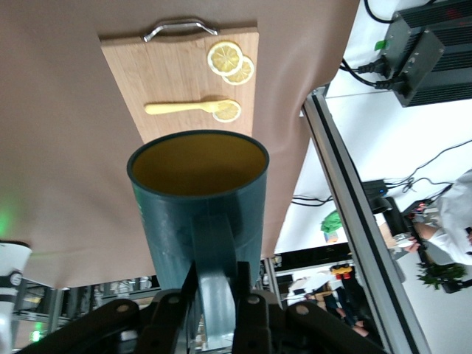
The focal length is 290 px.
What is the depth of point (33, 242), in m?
0.989
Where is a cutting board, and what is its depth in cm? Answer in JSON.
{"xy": [166, 69], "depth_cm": 46.5}
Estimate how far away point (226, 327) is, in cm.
14.1
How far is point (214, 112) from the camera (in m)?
0.563
